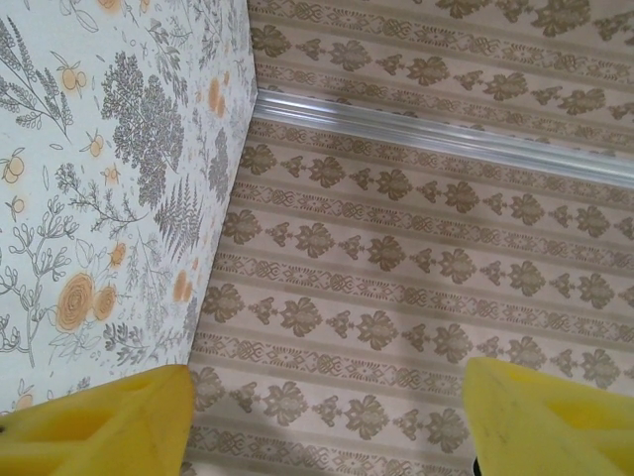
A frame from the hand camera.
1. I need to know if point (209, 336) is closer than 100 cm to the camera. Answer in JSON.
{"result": true}
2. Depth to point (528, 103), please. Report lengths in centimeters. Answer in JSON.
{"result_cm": 67.7}
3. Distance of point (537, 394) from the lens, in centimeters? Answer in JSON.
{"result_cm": 7.2}
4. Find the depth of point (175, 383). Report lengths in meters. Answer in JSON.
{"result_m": 0.085}
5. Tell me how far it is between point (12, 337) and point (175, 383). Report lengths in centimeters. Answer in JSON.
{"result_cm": 18.3}
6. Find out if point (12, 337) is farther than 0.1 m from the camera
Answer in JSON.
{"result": true}
